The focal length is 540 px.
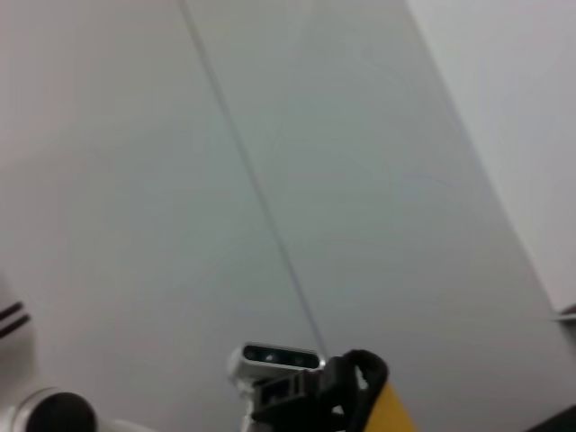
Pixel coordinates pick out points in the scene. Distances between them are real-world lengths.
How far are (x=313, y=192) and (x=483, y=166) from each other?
330mm

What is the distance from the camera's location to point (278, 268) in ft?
2.820

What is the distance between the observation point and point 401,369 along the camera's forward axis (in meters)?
0.862

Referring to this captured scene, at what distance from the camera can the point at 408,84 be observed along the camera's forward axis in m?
1.012

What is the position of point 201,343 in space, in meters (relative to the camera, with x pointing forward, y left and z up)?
(0.800, 0.136, -0.184)

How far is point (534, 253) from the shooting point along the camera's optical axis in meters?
0.951

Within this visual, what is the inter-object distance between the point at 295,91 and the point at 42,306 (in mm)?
527

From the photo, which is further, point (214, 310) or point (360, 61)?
point (360, 61)

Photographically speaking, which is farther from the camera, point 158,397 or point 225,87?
point 225,87

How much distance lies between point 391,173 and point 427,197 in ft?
0.251

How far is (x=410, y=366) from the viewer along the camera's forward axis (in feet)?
2.844

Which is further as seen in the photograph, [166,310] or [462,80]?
[462,80]

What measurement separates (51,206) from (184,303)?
0.786ft

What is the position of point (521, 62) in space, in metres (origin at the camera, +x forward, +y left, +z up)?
(0.852, -0.352, 0.240)

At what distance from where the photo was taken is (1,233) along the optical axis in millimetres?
778

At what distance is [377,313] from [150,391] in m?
0.363

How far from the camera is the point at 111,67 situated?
34.70 inches

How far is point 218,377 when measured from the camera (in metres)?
0.792

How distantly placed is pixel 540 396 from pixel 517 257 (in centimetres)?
23.3

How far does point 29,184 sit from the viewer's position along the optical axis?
80.5cm

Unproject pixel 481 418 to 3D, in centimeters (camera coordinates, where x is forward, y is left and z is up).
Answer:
(87.3, -29.8, -31.9)
